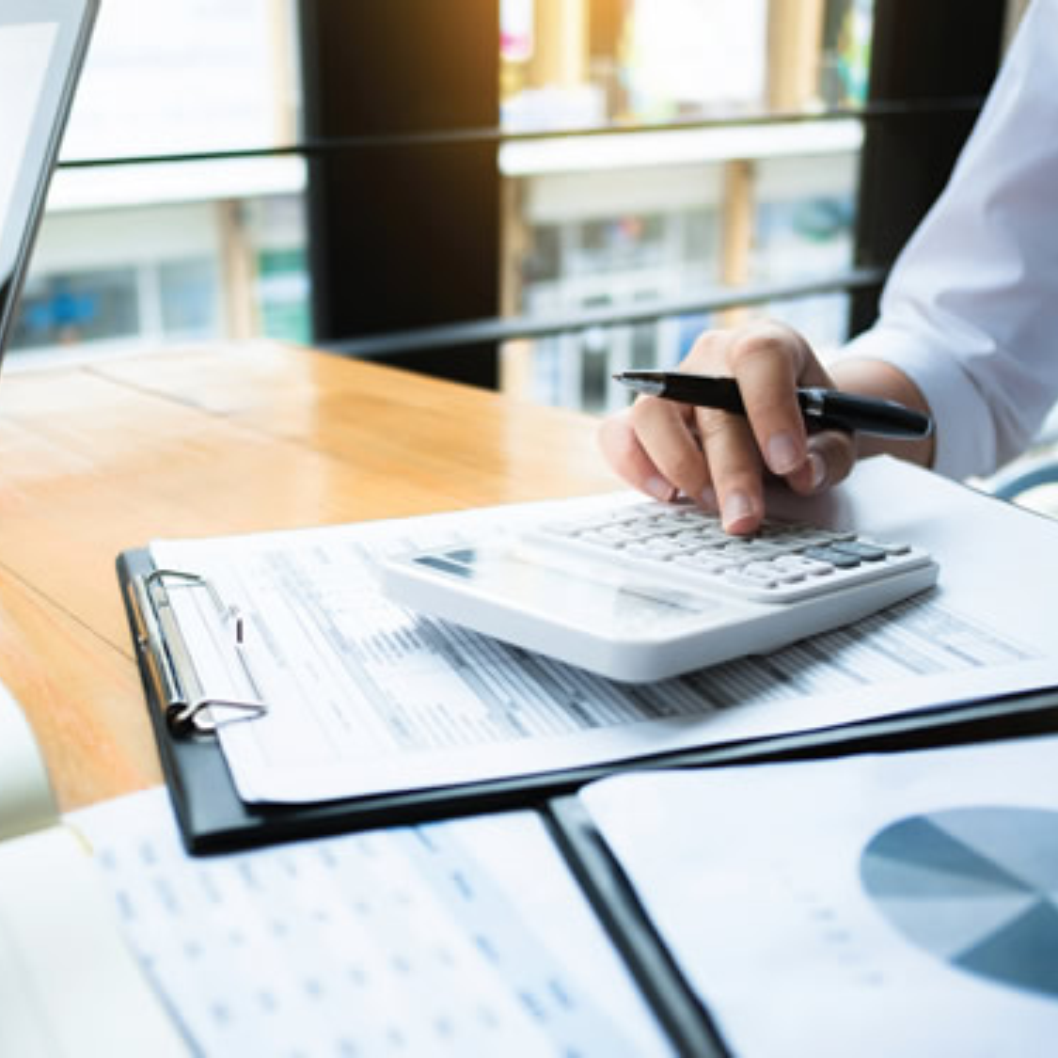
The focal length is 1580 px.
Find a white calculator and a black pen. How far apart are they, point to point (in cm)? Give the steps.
White calculator: pixel (658, 585), depth ≈ 53.4 cm
Black pen: pixel (808, 404), depth ≈ 66.3 cm
Difference across the image ≈ 11.4 cm
Depth difference = 66.3 − 53.4 = 12.9 cm
Distance = √(difference across the image² + depth difference²) = √(11.4² + 12.9²) = 17.2 cm
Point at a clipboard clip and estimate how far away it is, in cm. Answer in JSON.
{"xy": [184, 664], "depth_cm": 51.3}
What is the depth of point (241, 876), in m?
0.419
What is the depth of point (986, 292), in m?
0.899
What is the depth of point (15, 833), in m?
0.434
